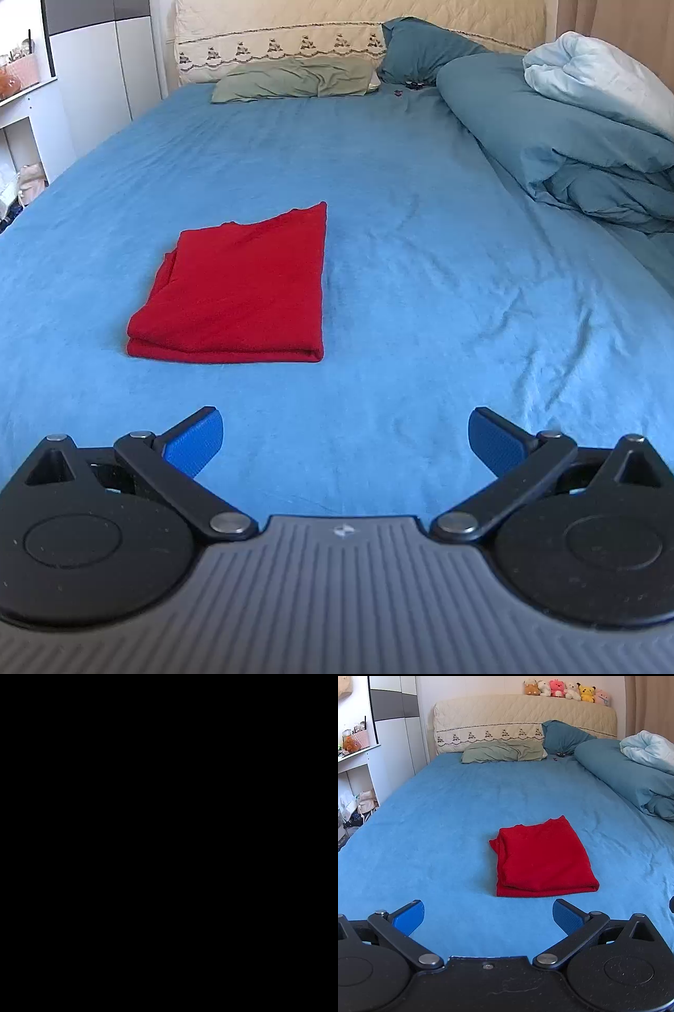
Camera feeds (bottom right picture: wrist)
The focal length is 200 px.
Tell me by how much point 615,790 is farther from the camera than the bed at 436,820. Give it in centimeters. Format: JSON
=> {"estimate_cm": 21.8}
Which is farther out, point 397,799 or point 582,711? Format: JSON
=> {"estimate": "point 582,711"}
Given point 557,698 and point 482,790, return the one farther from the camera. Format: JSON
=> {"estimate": "point 557,698"}
